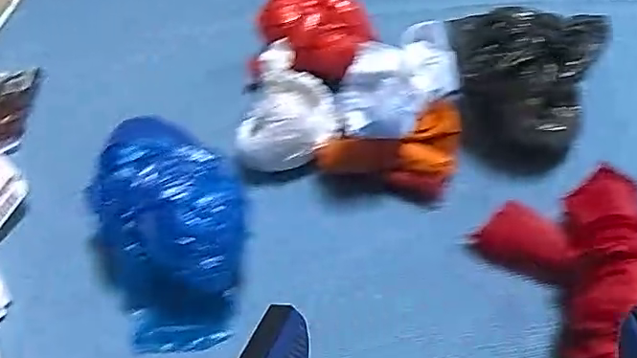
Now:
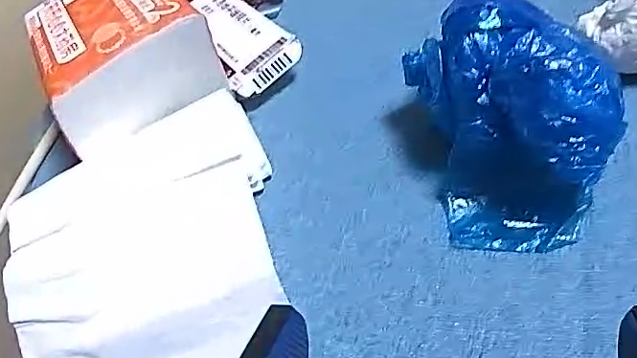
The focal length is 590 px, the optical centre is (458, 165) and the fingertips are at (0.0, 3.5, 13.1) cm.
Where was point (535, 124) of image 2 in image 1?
[164, 246]
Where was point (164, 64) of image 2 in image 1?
out of view
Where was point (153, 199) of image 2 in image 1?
out of view
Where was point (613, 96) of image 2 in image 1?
[227, 209]
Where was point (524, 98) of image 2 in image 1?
[152, 224]
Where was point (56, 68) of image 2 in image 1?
out of view
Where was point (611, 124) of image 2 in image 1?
[226, 235]
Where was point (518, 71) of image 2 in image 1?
[144, 202]
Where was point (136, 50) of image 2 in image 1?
out of view
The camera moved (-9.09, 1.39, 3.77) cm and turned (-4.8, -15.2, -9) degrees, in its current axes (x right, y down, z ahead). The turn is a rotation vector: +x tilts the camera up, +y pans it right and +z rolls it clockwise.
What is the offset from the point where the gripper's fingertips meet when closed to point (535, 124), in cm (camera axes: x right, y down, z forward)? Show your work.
Match in image 1: (164, 246)
Lens distortion: too large to triangulate
Depth by eye ≈ 21.2 cm
Right of the camera = (x − centre x) × depth / focal length = (535 − 458) × 21.2 / 590 = 2.8 cm
Down from the camera = (y − centre y) × depth / focal length = (124 − 165) × 21.2 / 590 = -1.5 cm
From the fingertips = (right, down, depth) − fingertips = (2.8, -1.5, 21.2) − (0.0, 3.5, 13.1) = (2.8, -5.0, 8.1) cm
Between the fingers? no
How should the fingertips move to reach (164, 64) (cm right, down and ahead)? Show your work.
Match in image 1: out of view, so can't triangulate
Depth by eye ≈ 25.5 cm
Right of the camera ≈ -14.1 cm
Down from the camera ≈ -4.9 cm
From the fingertips = (right, down, depth) − fingertips = (-14.1, -4.9, 25.5) − (0.0, 3.5, 13.1) = (-14.1, -8.4, 12.4) cm
Between the fingers? no
